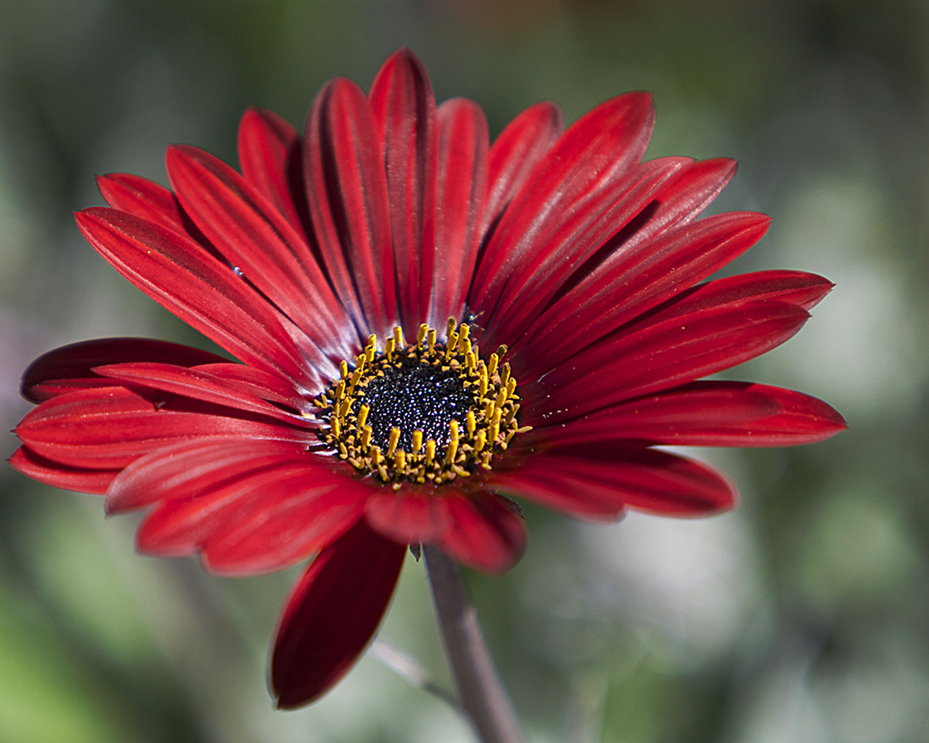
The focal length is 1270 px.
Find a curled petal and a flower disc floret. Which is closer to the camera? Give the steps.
Curled petal: pixel (332, 615), depth: about 9.1 cm
Flower disc floret: pixel (422, 407), depth: about 12.0 cm
Depths: 9.1 < 12.0
Answer: curled petal
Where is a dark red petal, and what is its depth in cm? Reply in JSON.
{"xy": [710, 418], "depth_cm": 9.3}
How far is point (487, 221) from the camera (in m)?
0.120
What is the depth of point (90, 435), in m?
0.097
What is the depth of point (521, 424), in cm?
12.0
